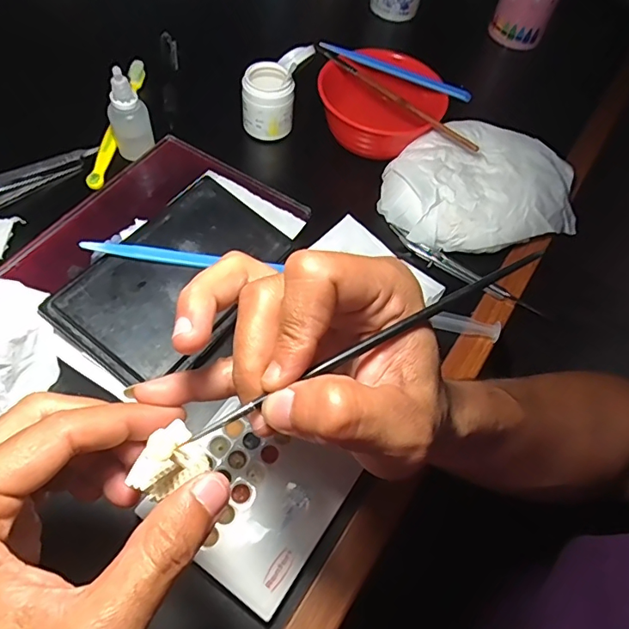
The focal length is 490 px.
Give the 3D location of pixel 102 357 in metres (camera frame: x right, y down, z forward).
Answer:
(-0.131, 0.026, 0.302)

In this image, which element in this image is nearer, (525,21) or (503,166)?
(503,166)

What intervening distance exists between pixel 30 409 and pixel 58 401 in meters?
0.010

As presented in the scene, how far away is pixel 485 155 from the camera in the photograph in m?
0.407

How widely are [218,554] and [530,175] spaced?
360 millimetres

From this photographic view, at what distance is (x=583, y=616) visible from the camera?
306 millimetres

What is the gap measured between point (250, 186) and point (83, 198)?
13.2cm

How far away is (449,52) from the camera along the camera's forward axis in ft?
2.016

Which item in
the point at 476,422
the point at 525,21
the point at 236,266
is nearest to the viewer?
the point at 236,266

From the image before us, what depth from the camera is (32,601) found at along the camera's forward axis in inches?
5.83

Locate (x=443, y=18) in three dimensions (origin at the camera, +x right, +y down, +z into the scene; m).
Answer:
(0.157, -0.358, 0.591)

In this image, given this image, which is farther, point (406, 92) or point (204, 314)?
point (406, 92)

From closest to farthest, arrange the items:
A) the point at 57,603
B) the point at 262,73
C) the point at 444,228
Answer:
the point at 57,603
the point at 444,228
the point at 262,73

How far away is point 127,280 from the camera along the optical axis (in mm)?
320

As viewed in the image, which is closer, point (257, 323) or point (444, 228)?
point (257, 323)

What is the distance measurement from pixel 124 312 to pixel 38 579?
180mm

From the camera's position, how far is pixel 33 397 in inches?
7.63

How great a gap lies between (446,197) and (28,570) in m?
0.350

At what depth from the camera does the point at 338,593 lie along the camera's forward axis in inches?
10.52

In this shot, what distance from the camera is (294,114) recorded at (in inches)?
17.51

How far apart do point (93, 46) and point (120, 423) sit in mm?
543

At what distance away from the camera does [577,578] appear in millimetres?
334

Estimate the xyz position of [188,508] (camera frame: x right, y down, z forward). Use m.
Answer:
(-0.043, 0.066, 0.166)
